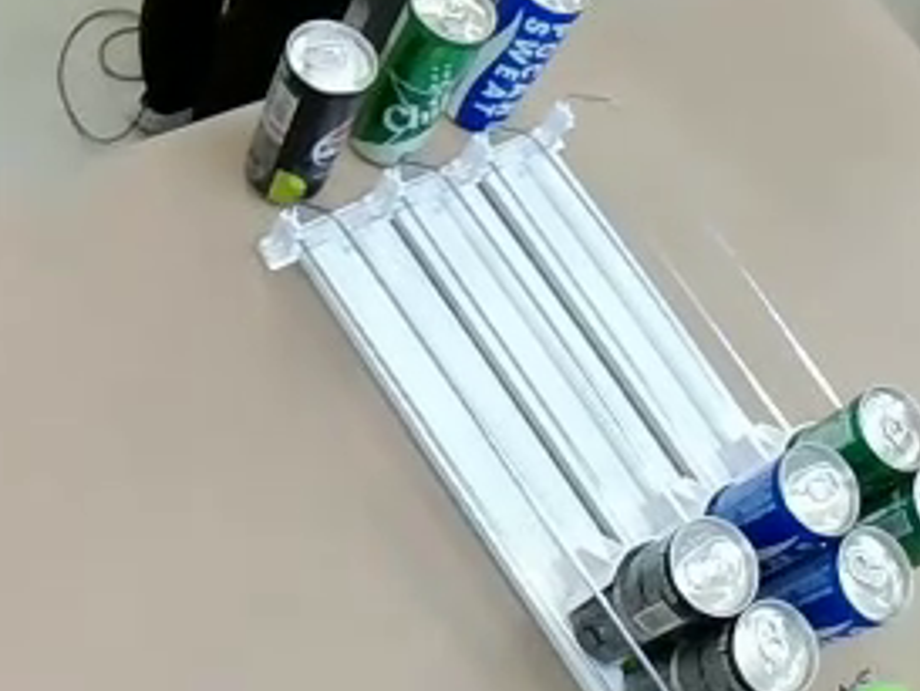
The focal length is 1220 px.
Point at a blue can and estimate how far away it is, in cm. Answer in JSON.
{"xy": [800, 503], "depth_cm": 60.1}
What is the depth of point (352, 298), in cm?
72.0
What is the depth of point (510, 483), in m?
0.706
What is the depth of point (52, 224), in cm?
67.9
